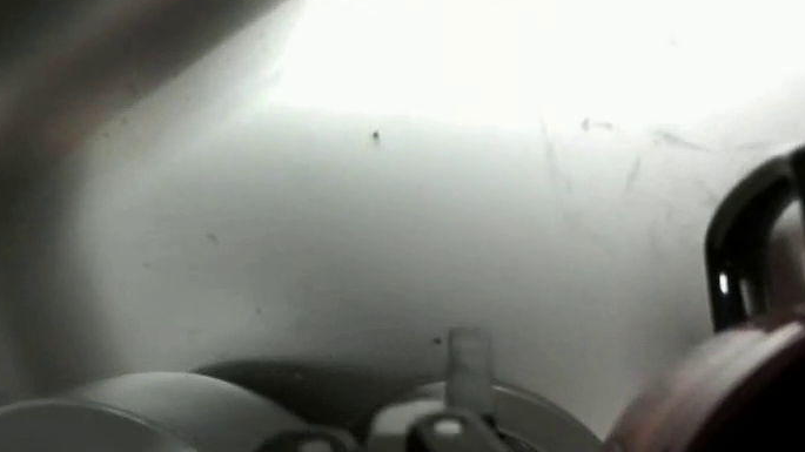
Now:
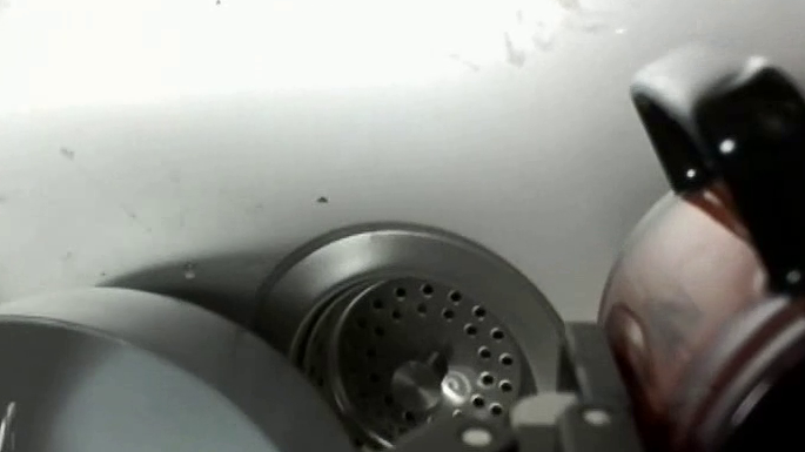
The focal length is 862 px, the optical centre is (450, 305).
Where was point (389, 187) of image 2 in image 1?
[504, 343]
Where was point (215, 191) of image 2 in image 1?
[337, 306]
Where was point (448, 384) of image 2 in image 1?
out of view
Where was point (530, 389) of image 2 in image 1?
out of view
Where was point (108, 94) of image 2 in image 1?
[259, 195]
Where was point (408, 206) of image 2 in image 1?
[519, 366]
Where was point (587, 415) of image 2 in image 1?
on the gripper
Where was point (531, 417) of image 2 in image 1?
on the gripper
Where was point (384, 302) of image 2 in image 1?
out of view
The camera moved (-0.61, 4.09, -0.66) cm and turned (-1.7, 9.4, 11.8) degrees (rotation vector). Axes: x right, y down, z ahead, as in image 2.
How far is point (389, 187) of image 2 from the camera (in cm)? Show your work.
Same point in image 1: (504, 343)
Lens distortion: small
With the camera's turn undone = (504, 343) rotated by (1.7, -9.4, -11.8) degrees = (367, 320)
Shift in y = 320 - 187 = 133 px
Pixels from centre = 320 - 305 = 15 px
Depth = (focal length × move down - pixels from centre × move ahead) / shift = (862 × 4.09 - 15 × (-0.66)) / 133 = (3525.58 - (-9.9)) / 133 = 3535.48 / 133 = 26.6 cm
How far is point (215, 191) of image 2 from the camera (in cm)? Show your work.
Same point in image 1: (337, 306)
Lens distortion: small
With the camera's turn undone = (337, 306) rotated by (1.7, -9.4, -11.8) degrees = (190, 319)
Shift in y = 319 - 191 = 128 px
Pixels from centre = 319 - 305 = 14 px
Depth = (focal length × move down - pixels from centre × move ahead) / shift = (862 × 4.09 - 14 × (-0.66)) / 128 = (3525.58 - (-9.24)) / 128 = 3534.82 / 128 = 27.6 cm
